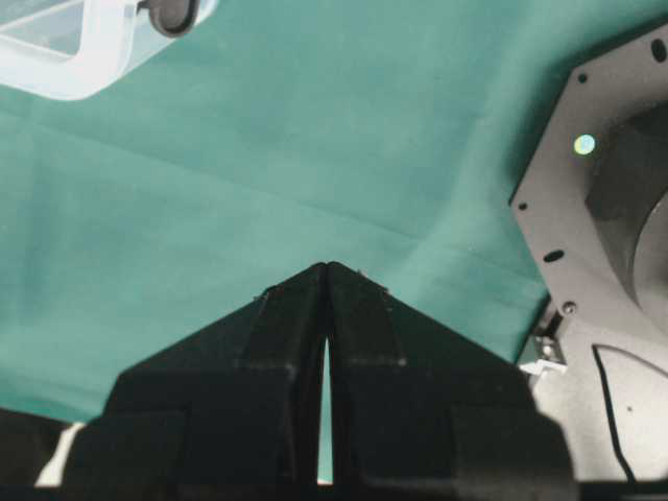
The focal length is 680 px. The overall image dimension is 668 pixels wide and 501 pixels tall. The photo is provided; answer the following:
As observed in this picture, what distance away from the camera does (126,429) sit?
0.265ft

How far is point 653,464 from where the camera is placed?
51.7 centimetres

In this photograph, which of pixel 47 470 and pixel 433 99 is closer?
pixel 433 99

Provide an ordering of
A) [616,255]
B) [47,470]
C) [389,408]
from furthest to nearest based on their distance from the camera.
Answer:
[47,470] > [616,255] > [389,408]

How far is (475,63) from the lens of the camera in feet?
1.310

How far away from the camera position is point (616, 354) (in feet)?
1.549

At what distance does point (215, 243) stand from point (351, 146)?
0.119m

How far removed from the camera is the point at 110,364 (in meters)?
0.539

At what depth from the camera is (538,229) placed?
42.2 centimetres

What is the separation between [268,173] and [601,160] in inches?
8.01

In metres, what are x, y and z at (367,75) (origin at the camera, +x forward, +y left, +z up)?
(0.411, -0.029, 0.110)

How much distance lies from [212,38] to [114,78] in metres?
0.171

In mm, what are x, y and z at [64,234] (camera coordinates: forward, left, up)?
(487, 182, 17)

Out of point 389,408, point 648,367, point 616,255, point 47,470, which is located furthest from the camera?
point 47,470

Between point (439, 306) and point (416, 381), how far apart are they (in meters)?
0.398

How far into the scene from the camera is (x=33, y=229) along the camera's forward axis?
488 mm

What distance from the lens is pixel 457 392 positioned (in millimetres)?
84

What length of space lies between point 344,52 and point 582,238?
7.31 inches

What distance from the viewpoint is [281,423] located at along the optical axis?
0.273 ft

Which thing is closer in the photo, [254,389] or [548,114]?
[254,389]

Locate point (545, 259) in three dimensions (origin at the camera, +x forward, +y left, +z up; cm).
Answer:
(43.2, -14.4, -0.1)

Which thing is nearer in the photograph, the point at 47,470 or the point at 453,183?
the point at 453,183

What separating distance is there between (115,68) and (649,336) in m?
0.381
